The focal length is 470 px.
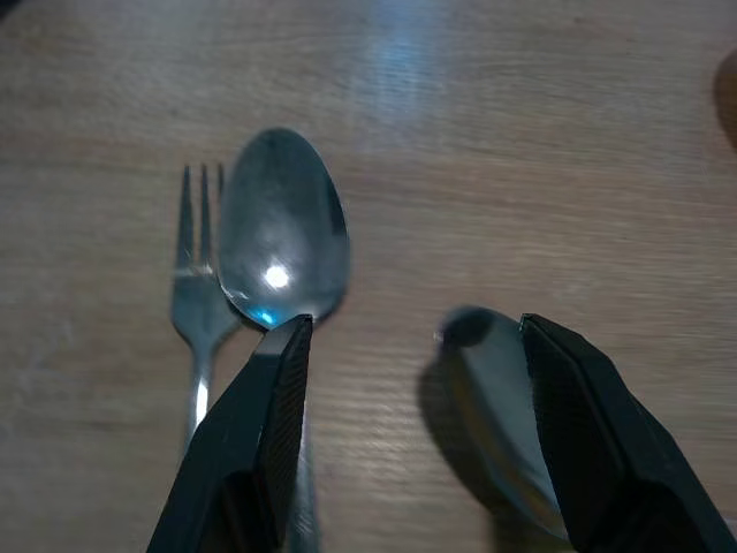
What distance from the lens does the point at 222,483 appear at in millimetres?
63

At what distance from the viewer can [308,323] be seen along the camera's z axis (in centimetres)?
10.9

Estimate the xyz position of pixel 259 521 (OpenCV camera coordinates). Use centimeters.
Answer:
(-1.7, 3.8, 7.1)

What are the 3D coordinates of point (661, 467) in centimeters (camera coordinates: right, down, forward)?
(4.1, 2.7, 6.6)

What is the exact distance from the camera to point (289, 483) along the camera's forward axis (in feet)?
0.271

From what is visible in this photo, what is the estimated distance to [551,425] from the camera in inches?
3.57

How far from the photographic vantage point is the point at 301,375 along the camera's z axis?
97mm

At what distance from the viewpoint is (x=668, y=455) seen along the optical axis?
67 millimetres

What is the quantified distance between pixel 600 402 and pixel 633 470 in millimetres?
12

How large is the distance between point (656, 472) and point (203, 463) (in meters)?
0.064

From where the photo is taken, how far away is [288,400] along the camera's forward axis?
83mm

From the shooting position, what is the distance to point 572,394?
8.2cm

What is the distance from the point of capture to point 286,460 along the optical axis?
8.0cm

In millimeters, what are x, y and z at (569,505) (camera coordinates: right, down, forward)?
(35, 41, 82)
